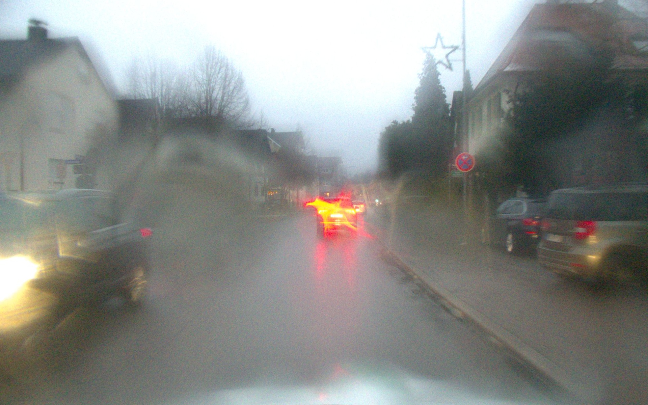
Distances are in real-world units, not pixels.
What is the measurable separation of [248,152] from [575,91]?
25.6 meters

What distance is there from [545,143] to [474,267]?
782 centimetres

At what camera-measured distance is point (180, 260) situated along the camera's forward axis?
552 inches

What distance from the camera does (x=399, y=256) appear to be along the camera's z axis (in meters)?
14.7

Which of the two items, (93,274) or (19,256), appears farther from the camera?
(93,274)

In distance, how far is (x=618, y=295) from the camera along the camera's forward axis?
8050 millimetres

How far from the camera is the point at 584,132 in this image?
1721 centimetres

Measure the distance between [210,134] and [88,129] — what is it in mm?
10137

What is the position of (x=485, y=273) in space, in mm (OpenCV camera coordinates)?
(3143, 1418, 10948)

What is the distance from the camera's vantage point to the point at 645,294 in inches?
316

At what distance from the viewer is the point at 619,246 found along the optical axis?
27.4 feet

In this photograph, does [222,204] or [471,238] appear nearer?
[471,238]

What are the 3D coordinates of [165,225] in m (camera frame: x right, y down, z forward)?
(-8.60, 1.31, 28.55)

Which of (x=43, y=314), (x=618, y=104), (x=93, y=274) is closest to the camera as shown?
(x=43, y=314)

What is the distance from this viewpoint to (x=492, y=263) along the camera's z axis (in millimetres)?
12382

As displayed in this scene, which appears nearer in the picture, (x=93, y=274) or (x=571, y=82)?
(x=93, y=274)

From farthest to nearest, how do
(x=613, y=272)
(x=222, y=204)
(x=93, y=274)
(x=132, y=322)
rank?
(x=222, y=204) → (x=613, y=272) → (x=132, y=322) → (x=93, y=274)

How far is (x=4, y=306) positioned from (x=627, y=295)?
26.2 feet

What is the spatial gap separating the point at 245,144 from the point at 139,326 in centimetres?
3307

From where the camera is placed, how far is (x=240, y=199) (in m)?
71.6

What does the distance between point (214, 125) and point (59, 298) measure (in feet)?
77.5

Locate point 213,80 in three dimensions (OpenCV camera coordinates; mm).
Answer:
(-8171, -7933, 38274)

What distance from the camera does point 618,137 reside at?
1717 cm
